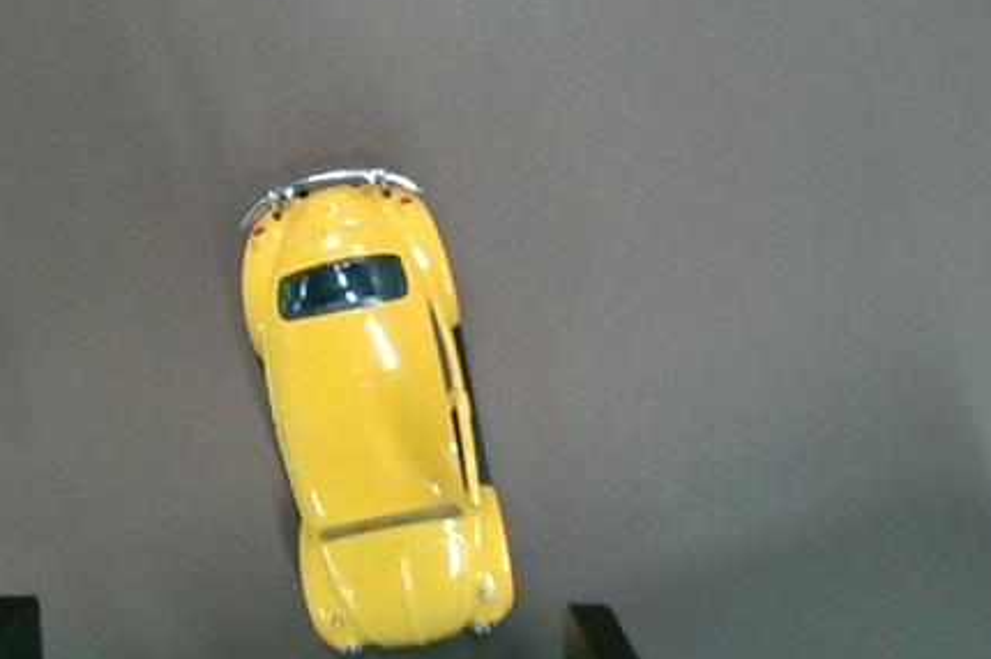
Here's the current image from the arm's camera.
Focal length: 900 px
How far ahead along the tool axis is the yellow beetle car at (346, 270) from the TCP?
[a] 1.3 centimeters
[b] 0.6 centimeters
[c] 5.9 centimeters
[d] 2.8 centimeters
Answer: [d] 2.8 centimeters
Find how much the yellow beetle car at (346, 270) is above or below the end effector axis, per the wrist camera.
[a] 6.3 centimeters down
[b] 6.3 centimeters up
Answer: [b] 6.3 centimeters up
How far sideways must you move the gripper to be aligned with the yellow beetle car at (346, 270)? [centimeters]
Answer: 0.6 centimeters to the right
